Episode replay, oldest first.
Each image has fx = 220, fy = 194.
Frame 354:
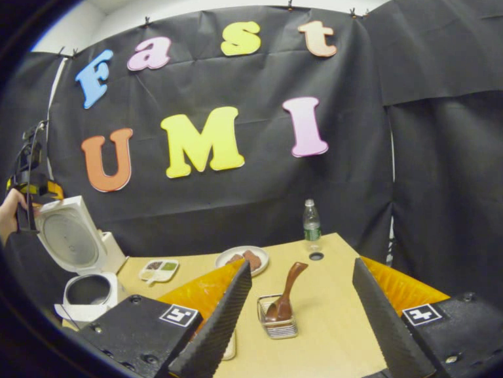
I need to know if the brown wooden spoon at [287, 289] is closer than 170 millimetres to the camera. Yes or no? no
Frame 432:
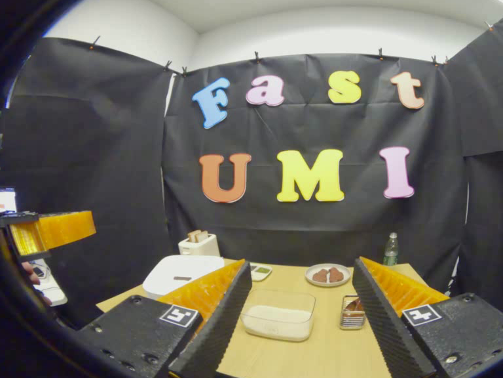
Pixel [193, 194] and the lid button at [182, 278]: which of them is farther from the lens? pixel [193, 194]
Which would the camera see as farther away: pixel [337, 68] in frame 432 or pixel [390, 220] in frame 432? pixel [337, 68] in frame 432
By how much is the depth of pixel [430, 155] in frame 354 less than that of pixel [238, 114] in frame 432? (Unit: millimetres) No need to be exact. 535 millimetres
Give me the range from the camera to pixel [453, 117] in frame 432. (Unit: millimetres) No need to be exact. 775 millimetres
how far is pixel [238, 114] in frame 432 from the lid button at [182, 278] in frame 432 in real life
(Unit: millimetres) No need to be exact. 1033 millimetres
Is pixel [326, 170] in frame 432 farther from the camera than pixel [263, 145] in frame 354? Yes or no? yes
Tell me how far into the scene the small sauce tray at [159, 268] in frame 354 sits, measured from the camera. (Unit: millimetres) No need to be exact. 739 millimetres
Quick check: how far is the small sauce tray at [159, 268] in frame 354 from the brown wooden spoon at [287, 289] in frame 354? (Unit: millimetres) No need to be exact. 574 millimetres
